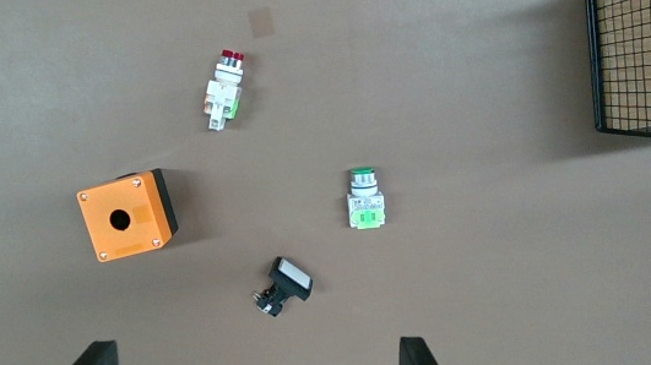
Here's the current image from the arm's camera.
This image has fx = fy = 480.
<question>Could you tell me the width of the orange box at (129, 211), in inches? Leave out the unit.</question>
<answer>3.4</answer>
